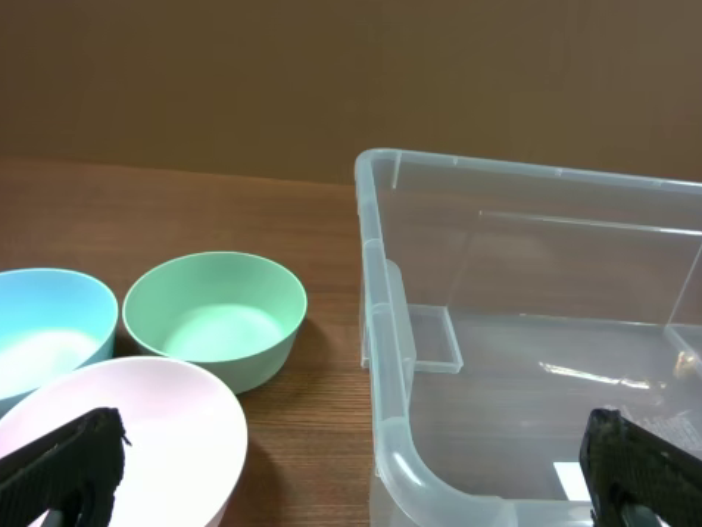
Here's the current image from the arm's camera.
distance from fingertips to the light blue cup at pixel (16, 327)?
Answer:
0.329m
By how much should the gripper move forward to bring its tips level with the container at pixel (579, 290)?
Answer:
0.280m
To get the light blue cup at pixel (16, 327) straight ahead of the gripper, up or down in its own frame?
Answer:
Down
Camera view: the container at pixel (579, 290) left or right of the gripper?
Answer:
Right
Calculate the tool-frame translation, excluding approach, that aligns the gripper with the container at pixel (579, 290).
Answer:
0.188m to the right / 0.125m down
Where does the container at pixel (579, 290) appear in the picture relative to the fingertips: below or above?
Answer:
Above
